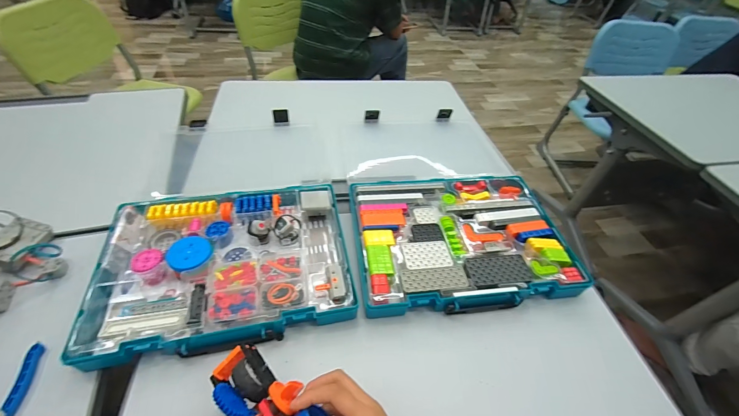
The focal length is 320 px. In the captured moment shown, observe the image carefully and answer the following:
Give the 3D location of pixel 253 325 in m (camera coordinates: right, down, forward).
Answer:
(-0.155, 0.157, 0.431)

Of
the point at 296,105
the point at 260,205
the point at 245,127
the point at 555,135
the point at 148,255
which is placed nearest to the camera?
the point at 148,255

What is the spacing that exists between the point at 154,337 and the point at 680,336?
4.400 ft

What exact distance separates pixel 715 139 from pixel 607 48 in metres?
0.579

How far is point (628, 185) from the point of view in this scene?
1501mm

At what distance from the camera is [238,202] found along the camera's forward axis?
1.867 ft

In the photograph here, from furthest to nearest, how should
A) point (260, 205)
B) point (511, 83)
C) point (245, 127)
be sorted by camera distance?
1. point (511, 83)
2. point (245, 127)
3. point (260, 205)

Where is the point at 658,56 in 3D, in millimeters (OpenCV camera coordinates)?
(1313, -690, 1464)

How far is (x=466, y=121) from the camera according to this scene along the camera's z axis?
0.847m

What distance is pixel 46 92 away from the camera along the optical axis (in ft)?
3.896

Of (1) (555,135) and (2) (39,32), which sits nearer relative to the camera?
(2) (39,32)

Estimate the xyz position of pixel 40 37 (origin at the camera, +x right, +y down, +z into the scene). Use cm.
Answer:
(-117.7, -61.2, 115.3)

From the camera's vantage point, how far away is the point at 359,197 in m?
0.601

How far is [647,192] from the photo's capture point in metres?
1.421

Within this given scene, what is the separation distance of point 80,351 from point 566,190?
72.49 inches

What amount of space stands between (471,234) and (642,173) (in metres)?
1.352

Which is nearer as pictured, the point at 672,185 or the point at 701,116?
the point at 701,116

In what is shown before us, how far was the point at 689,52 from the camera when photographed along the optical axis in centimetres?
150.3

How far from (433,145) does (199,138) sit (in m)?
0.551

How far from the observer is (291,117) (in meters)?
0.809

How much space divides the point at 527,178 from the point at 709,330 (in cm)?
99.8

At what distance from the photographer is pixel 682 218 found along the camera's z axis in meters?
1.339
